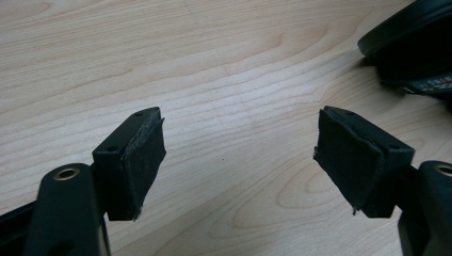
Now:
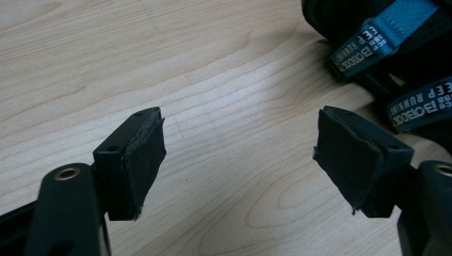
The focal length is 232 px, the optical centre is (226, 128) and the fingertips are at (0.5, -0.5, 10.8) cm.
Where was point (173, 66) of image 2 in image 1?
[212, 58]
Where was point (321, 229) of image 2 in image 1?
[345, 214]
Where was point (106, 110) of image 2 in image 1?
[150, 91]
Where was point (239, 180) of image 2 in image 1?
[271, 164]
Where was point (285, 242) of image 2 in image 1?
[311, 222]
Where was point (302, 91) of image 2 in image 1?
[330, 89]
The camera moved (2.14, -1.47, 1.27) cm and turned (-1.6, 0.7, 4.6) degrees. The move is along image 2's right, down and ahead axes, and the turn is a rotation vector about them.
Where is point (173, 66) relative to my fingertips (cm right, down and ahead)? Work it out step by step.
Match in image 1: (212, 58)
Lens distortion: small
With the camera's turn undone = (212, 58) rotated by (1.6, -0.7, -4.6) degrees = (203, 52)
Disparity in x = 203 - 173 = 30 px
Pixels from centre = 203 - 226 = -23 px
Depth = (focal length * move right - pixels from centre * move ahead) / disparity = (232 * 2.14 - (-23) * 1.27) / 30 = (496.48 - (-29.21)) / 30 = 525.69 / 30 = 17.5 cm
Right of the camera = (x - centre x) * depth / focal length = (173 - 226) * 17.5 / 232 = -4.0 cm
Down from the camera = (y - centre y) * depth / focal length = (66 - 128) * 17.5 / 232 = -4.7 cm
From the fingertips = (right, down, depth) - fingertips = (-4.0, -4.7, 17.5) - (0.5, -0.5, 10.8) = (-4.5, -4.2, 6.7) cm
Would the fingertips close on that exact spot? no
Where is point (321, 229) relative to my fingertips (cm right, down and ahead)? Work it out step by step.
Match in image 1: (345, 214)
Lens distortion: small
With the camera's turn undone = (345, 214) rotated by (1.6, -0.7, -4.6) degrees = (347, 197)
Disparity in y = 197 - 229 = -32 px
Pixels from centre = 197 - 128 = 69 px
Depth = (focal length * move down - pixels from centre * move ahead) / disparity = (232 * (-1.47) - 69 * 1.27) / (-32) = (-341.04 - 87.63) / (-32) = -428.67 / (-32) = 13.4 cm
Right of the camera = (x - centre x) * depth / focal length = (321 - 226) * 13.4 / 232 = 5.5 cm
Down from the camera = (y - centre y) * depth / focal length = (229 - 128) * 13.4 / 232 = 5.8 cm
From the fingertips = (right, down, depth) - fingertips = (5.5, 5.8, 13.4) - (0.5, -0.5, 10.8) = (5.0, 6.3, 2.6) cm
Would the fingertips close on that exact spot? no
